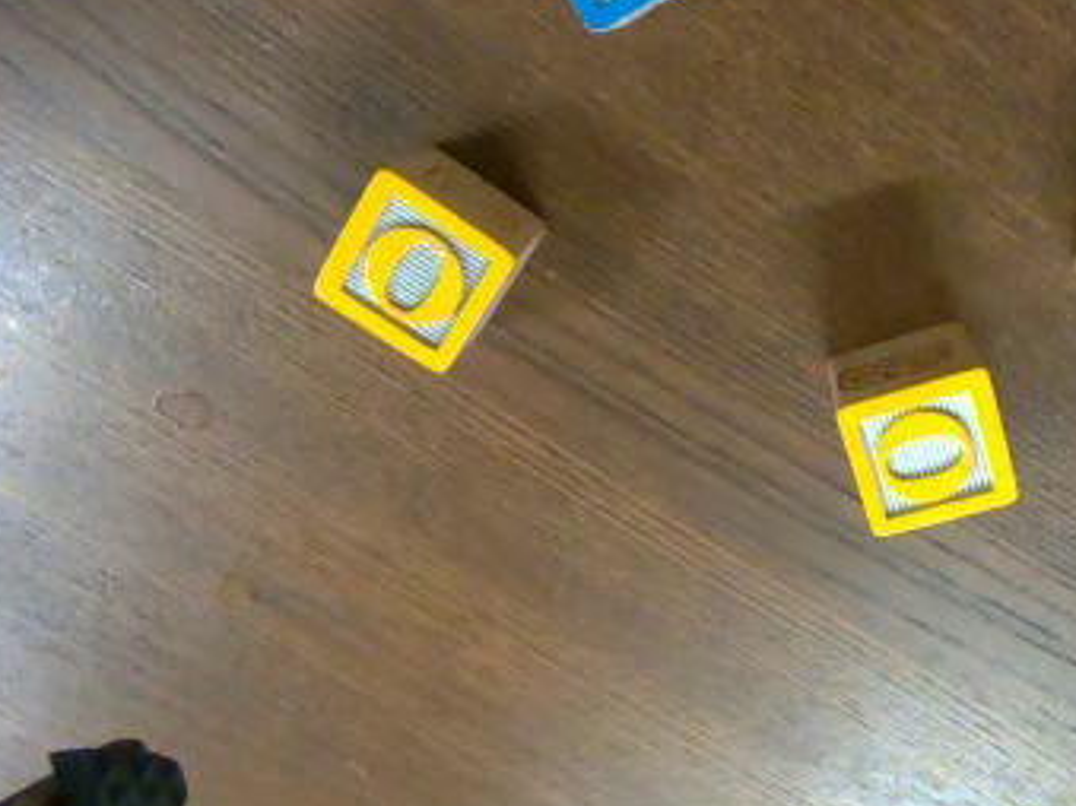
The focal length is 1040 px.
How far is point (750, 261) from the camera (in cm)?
22.2
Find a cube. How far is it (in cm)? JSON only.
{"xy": [915, 391], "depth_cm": 19.9}
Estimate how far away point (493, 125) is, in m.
0.215
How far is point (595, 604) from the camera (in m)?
0.260
